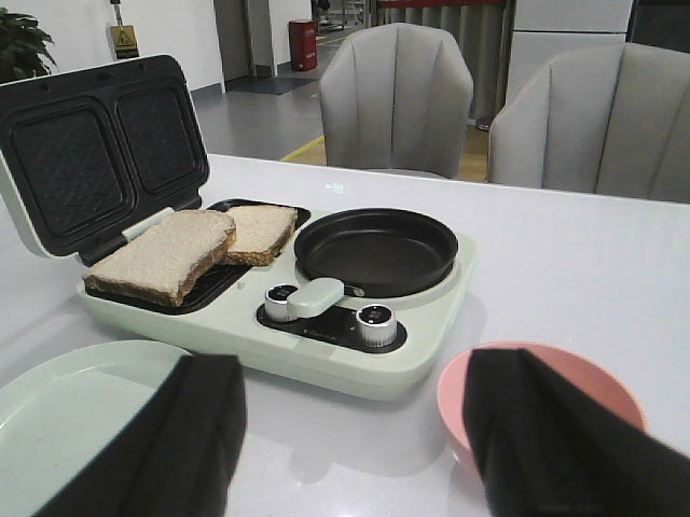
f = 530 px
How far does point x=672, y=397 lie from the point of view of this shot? Point x=672, y=397 sits about 44.2 cm away.
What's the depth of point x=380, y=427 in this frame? That's 42.2 cm.
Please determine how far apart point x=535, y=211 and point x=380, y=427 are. Around 47.9 cm.
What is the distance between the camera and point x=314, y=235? The depth is 57.2 cm.
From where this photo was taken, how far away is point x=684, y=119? Roughly 109.5 cm.
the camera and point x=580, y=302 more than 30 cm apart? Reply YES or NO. YES
